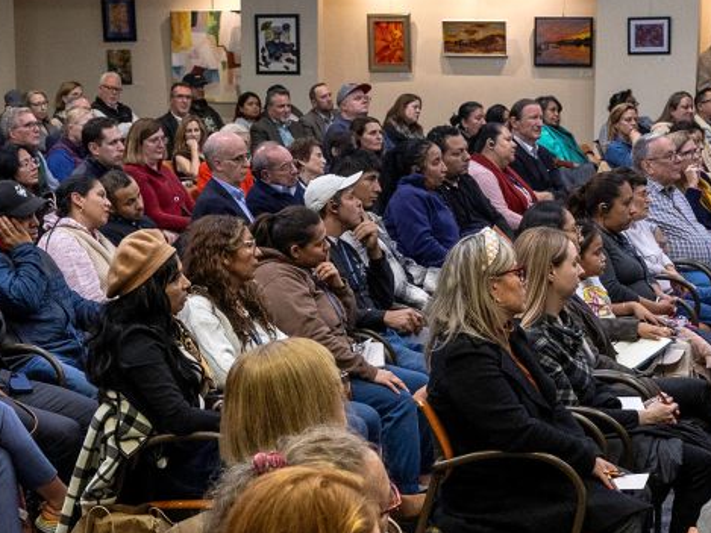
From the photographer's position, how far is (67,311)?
6671mm

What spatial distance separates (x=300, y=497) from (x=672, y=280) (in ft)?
19.8

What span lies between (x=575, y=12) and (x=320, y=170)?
729cm

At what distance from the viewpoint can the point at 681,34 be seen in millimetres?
15502

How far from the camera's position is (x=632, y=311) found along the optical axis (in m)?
7.11

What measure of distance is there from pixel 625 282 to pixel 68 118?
5712 millimetres

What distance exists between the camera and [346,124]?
1248 cm

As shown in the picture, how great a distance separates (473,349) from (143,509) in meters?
1.06

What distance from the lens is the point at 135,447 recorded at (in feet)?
15.8

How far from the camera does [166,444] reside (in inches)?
192

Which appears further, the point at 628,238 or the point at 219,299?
the point at 628,238

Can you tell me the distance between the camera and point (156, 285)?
5.04 m

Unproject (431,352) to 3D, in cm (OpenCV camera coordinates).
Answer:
(23, 26, 522)

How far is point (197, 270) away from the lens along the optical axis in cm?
552

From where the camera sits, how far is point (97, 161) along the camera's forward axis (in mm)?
9185

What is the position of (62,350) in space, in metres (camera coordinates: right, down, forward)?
(-1.14, 0.33, 6.57)

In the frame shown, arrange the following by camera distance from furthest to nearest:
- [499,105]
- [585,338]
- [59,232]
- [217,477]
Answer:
1. [499,105]
2. [59,232]
3. [585,338]
4. [217,477]

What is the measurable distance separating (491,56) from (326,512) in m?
14.4

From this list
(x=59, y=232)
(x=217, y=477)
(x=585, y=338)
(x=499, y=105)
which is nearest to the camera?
(x=217, y=477)

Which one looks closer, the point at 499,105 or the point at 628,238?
the point at 628,238

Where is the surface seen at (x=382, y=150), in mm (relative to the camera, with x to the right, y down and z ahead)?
(200, -856, 12594)

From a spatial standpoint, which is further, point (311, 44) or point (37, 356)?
point (311, 44)

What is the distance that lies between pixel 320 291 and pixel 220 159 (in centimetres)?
228
